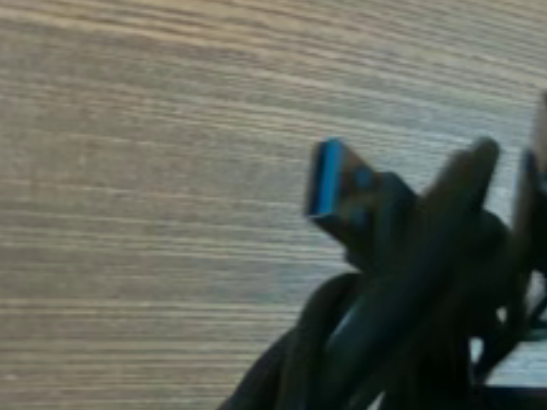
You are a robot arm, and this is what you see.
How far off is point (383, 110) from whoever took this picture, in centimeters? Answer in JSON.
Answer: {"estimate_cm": 28.2}
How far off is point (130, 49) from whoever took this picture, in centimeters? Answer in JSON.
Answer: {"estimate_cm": 24.7}
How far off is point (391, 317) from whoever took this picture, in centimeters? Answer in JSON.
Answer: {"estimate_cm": 10.6}
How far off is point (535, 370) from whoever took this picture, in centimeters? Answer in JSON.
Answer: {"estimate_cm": 31.5}
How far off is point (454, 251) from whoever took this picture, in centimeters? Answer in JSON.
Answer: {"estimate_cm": 11.2}
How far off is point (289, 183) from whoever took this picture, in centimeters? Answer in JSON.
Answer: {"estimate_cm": 27.0}
